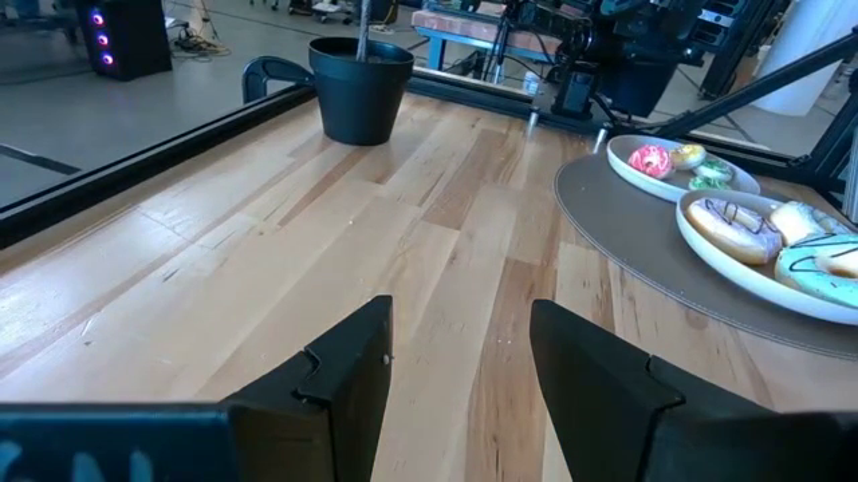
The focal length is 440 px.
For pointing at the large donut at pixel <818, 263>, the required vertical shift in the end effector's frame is down.
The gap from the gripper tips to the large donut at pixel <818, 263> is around 15.6 inches.
